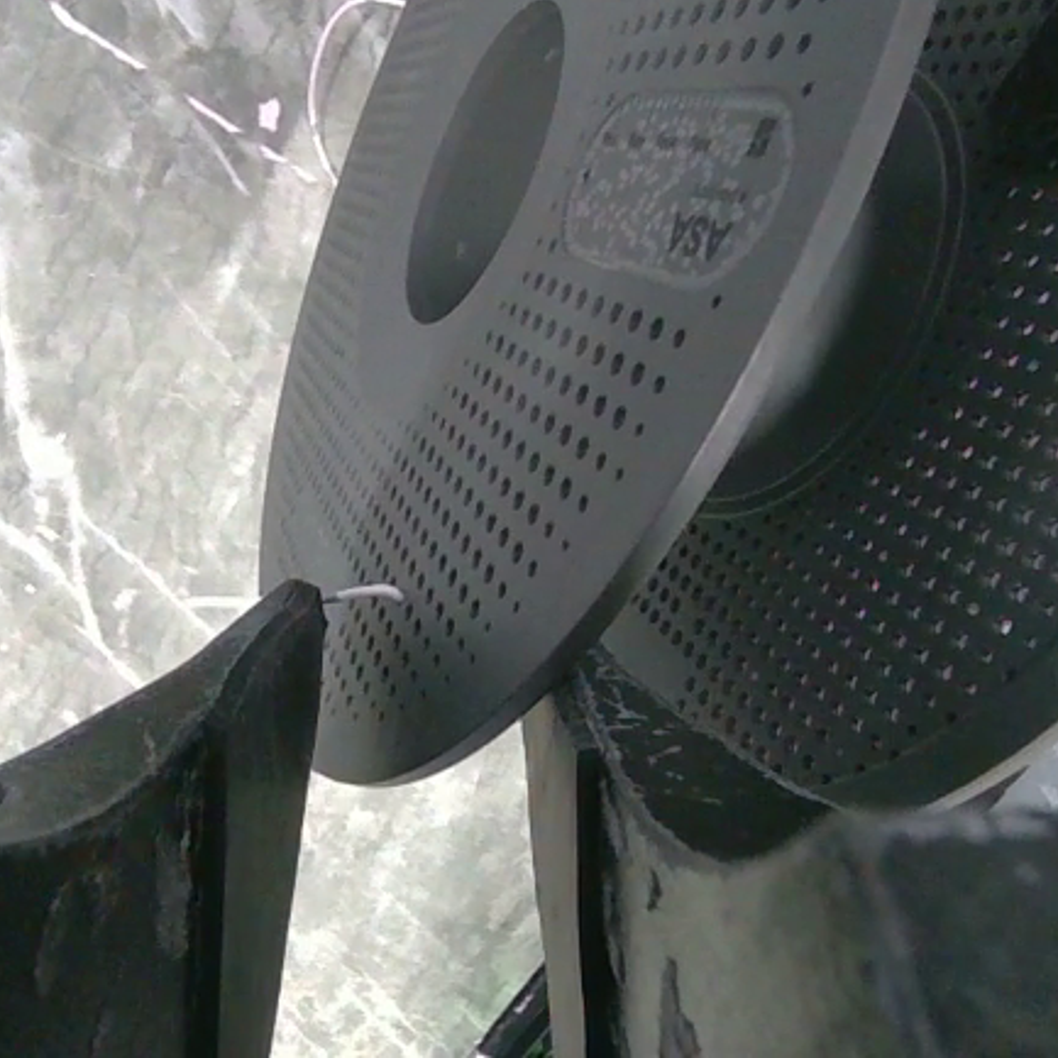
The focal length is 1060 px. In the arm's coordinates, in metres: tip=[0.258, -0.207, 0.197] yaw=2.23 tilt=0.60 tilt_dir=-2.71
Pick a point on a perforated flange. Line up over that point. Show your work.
Perforated flange: at (660, 32)
Spot straight below the gripper: (418, 601)
Error right in the picture ≈ 0.027 m
Error up in the picture ≈ 0.074 m
Picture right, in the arm's axes = (cos(yaw), sin(yaw)) = (cos(2.23), sin(2.23)) = (-0.612, 0.790)
Picture up, in the arm's axes = (-sin(yaw), cos(yaw)) = (-0.790, -0.612)
Move = error right × picture right + error up × picture up = 0.027 × (-0.612, 0.790) + 0.074 × (-0.790, -0.612) = (-0.075, -0.024) m
New position = tip + move = (0.258, -0.207) + (-0.075, -0.024) = (0.183, -0.231) m
Distance to move = √((-0.075)² + (-0.024)²) = 0.079 m
Lined up to begin with (within 0.02 m)? 0.079 ≥ 0.02, so no
